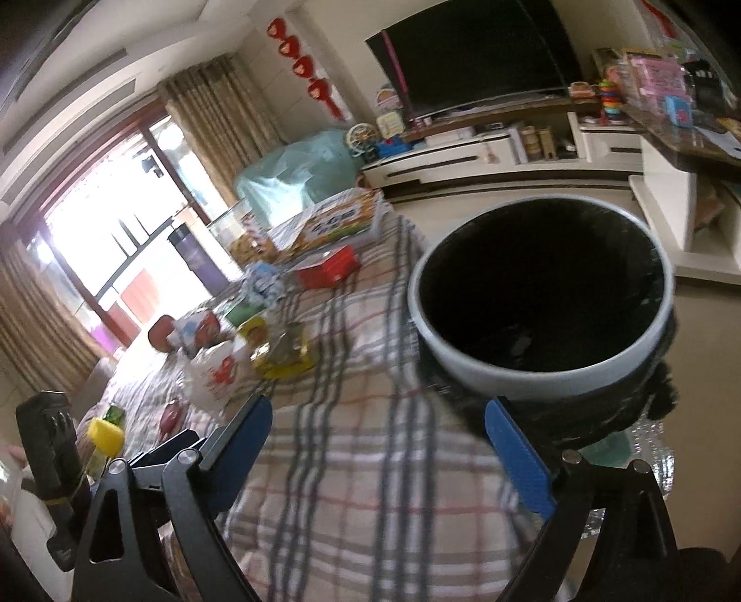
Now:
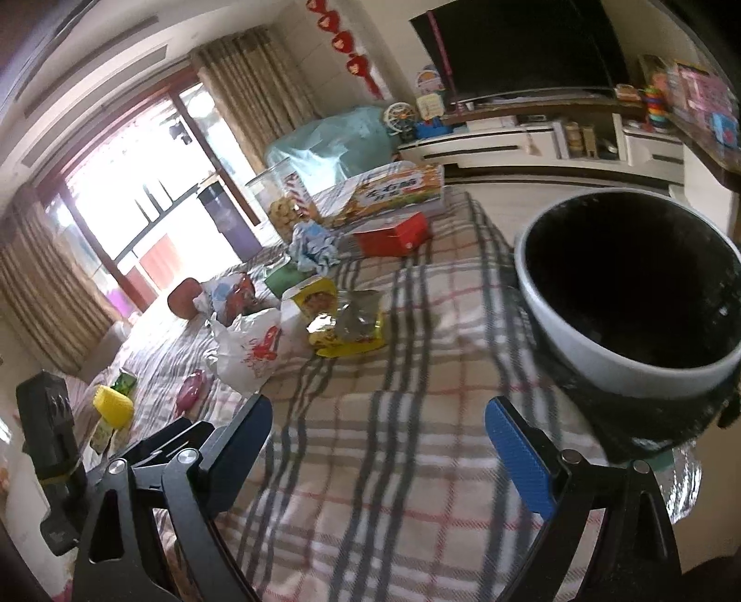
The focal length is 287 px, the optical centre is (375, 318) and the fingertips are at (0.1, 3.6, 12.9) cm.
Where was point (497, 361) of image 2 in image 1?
[389, 374]
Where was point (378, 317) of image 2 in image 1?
[304, 344]
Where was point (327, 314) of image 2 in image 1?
[267, 344]
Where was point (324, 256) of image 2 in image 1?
[272, 292]
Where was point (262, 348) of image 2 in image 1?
[221, 375]
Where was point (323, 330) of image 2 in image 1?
[259, 358]
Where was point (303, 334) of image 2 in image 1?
[250, 361]
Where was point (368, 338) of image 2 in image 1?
[298, 361]
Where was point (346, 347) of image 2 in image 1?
[286, 370]
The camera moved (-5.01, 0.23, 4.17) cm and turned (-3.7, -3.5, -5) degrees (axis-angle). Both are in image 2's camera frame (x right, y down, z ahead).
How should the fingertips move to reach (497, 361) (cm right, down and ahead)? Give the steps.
Same point in image 1: (389, 374)
Lens distortion: too large to triangulate
Depth by eye ≈ 15.0 cm
Right of the camera ≈ 6.9 cm
Down from the camera ≈ 2.4 cm
From the fingertips = (right, down, depth) - fingertips = (6.9, 2.4, 15.0) - (0.1, 3.6, 12.9) = (6.8, -1.2, 2.1) cm
Between the fingers? no
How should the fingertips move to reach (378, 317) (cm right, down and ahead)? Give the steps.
Same point in image 1: (304, 344)
Lens distortion: small
With the camera's turn undone = (304, 344) rotated by (3.7, 3.5, 5) degrees = (321, 320)
Shift in x = 321 - 378 = -57 px
Pixels from centre = 321 - 375 = -54 px
Depth = (focal length · move right - pixels from centre · move ahead) / shift = (287 · (-5.01) - (-54) · 4.17) / (-57) = (-1437.87 - (-225.18)) / (-57) = -1212.69 / (-57) = 21.3 cm
Right of the camera = (x - centre x) · depth / focal length = (378 - 375) · 21.3 / 287 = 0.2 cm
Down from the camera = (y - centre y) · depth / focal length = (317 - 318) · 21.3 / 287 = -0.1 cm
From the fingertips = (right, down, depth) - fingertips = (0.2, -0.1, 21.3) - (0.1, 3.6, 12.9) = (0.1, -3.7, 8.4) cm
Between the fingers? no
